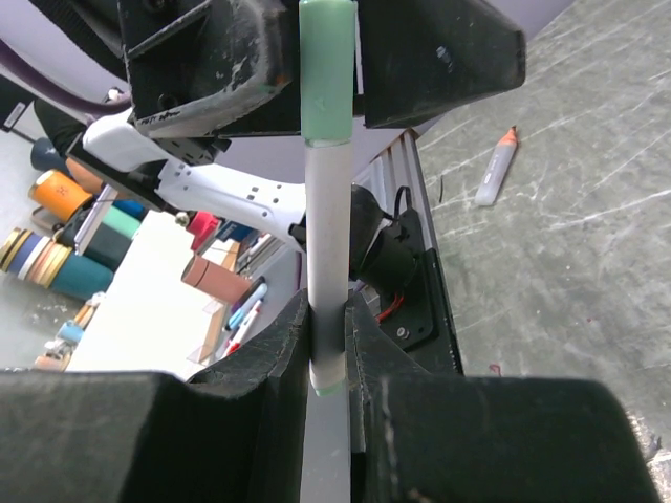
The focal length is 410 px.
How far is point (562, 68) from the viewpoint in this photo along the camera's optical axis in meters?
0.467

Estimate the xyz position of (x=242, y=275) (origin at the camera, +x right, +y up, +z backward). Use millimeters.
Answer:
(-242, -62, -990)

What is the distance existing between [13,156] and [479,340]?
3.183 metres

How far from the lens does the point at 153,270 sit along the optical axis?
2432 mm

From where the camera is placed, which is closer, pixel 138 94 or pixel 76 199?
pixel 138 94

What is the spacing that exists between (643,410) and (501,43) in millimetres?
261

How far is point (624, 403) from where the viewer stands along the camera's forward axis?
26.1cm

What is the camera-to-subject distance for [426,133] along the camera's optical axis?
64.1 centimetres

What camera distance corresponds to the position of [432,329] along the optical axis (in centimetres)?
41.1

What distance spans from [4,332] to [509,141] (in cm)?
264.3

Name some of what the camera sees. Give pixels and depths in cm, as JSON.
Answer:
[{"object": "pen", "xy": [325, 262], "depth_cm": 12.0}]

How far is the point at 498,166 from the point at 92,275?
2.426 metres

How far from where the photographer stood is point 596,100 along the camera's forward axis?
40.5cm

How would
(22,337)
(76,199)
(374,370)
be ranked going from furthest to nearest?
(76,199), (22,337), (374,370)

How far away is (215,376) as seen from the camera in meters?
0.072

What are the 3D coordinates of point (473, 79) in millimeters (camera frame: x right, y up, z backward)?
(34, 44, -106)

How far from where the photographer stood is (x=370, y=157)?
72.7cm

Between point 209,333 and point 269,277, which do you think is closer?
point 269,277
